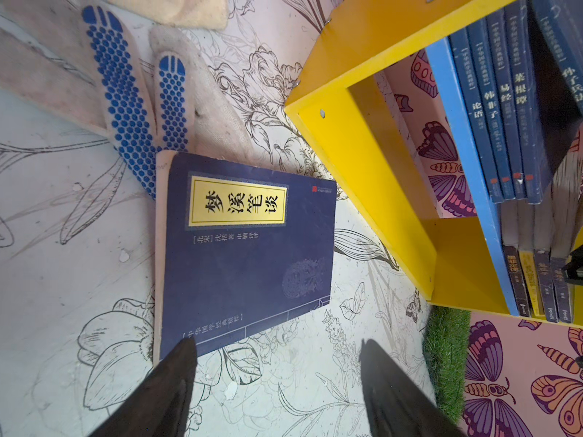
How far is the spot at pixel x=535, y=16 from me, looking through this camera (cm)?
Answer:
16.6 cm.
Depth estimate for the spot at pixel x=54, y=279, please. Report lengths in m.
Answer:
0.122 m.
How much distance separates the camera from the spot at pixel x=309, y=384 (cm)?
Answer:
26.3 cm.
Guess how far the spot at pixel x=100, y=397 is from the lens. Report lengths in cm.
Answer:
13.4 cm.
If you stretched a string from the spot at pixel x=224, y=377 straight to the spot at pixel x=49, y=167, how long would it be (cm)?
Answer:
17.6 cm.
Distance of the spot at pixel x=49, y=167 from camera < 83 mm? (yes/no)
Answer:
No.
